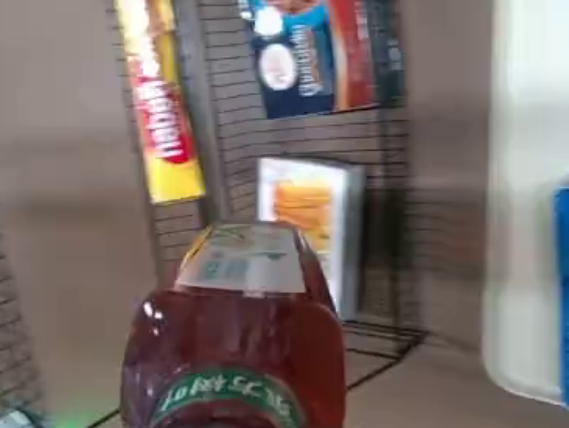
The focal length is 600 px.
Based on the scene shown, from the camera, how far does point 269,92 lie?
1.850 ft

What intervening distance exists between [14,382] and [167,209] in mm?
646

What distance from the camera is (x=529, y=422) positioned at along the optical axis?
54.9 cm

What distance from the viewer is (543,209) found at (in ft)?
1.645

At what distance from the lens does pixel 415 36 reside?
532mm

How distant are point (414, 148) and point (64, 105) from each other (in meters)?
0.514

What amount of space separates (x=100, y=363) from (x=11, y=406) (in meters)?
0.389

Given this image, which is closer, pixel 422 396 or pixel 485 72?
pixel 485 72

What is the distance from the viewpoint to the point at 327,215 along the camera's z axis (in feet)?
1.865

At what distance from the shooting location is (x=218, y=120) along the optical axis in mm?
679

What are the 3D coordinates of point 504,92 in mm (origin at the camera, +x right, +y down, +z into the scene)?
(176, -96, 499)

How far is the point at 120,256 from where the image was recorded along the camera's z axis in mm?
843

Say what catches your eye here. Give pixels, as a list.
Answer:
- Oriental Leaf bottle [238, 343]

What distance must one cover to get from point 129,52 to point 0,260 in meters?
0.774

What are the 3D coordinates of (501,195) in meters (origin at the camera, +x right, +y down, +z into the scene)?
(0.182, -0.015, 0.518)

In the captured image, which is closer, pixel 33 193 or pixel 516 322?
pixel 516 322

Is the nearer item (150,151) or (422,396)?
(150,151)

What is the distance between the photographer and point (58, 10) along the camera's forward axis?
31.30 inches
